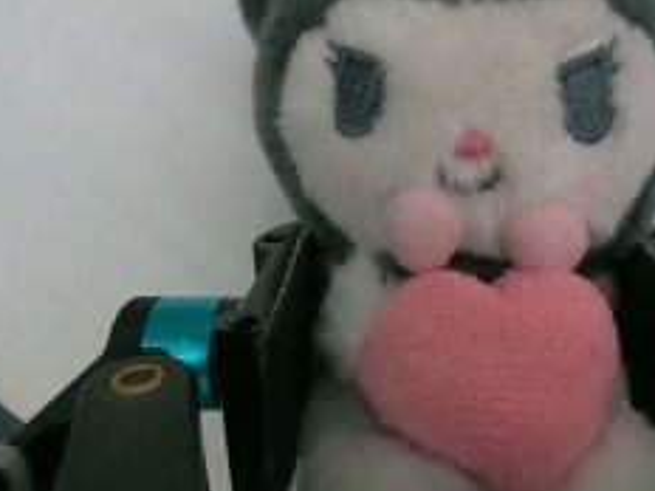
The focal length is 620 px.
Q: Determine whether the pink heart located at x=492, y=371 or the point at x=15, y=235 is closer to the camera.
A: The pink heart located at x=492, y=371.
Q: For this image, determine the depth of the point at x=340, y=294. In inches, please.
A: ~3.3 in.
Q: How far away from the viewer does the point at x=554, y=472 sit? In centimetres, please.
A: ~6.7 cm.
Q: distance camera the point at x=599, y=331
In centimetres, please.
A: ~7.0 cm.
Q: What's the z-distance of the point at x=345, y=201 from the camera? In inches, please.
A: ~3.1 in.
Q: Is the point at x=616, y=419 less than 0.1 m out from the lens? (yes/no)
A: Yes.
